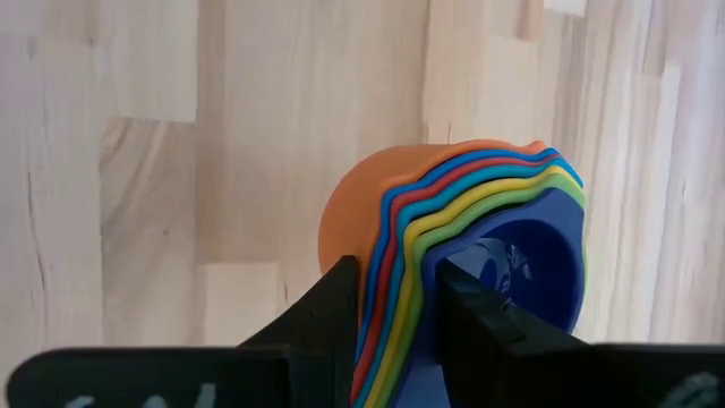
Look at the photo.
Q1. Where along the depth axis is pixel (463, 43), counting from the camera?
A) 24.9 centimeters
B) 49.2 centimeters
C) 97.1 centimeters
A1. A) 24.9 centimeters

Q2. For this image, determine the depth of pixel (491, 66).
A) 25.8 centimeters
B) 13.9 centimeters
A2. A) 25.8 centimeters

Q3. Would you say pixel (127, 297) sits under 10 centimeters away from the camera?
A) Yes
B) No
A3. B) No

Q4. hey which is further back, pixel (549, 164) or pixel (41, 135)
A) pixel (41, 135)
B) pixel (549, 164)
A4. A) pixel (41, 135)

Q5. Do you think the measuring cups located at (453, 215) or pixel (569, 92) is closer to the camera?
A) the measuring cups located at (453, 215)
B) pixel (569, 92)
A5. A) the measuring cups located at (453, 215)

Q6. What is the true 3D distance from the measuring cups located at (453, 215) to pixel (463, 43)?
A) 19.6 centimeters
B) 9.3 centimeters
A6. A) 19.6 centimeters

